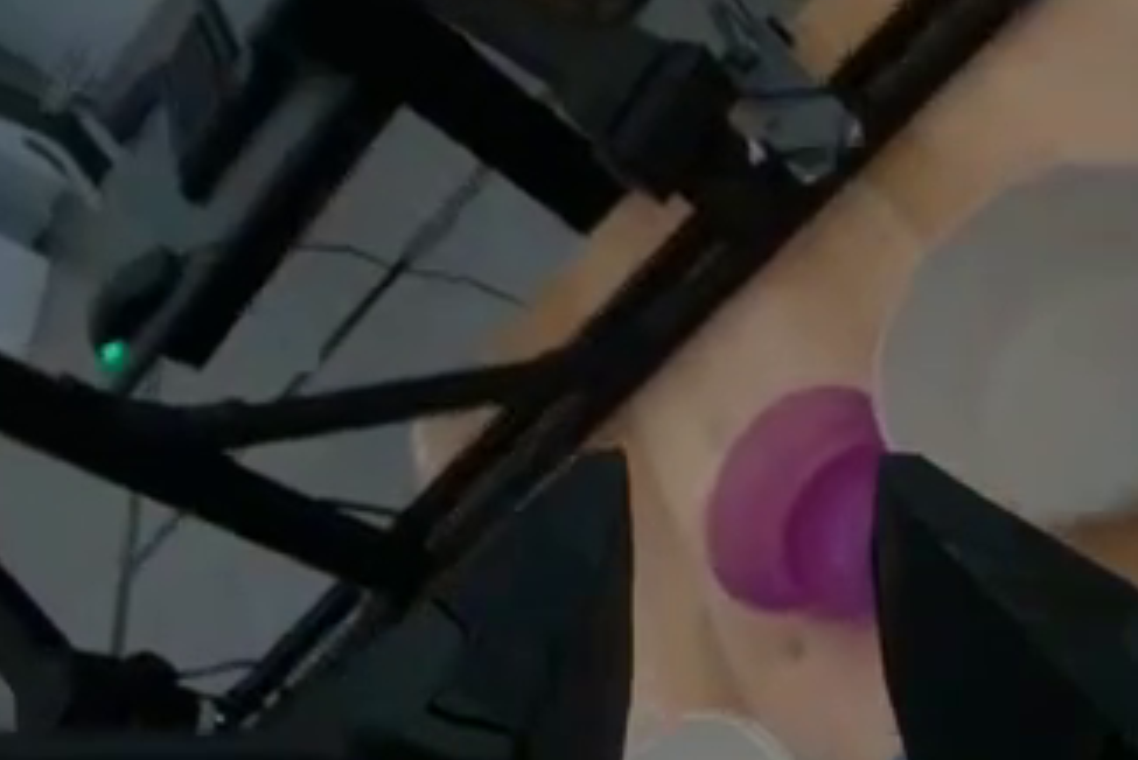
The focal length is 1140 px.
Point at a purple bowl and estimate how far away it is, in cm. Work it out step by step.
Position in the image: (793, 492)
Endpoints: (788, 612), (798, 392)
Span in pixels = sqrt((798 - 788)**2 + (612 - 392)**2) = 220 px
True span ~ 11.9 cm
Depth = focal length * true span / span in pixels = 1140 * 11.9 / 220 = 61.7 cm
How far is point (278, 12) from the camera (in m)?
0.946
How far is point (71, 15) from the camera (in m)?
4.005
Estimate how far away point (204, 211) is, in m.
1.050
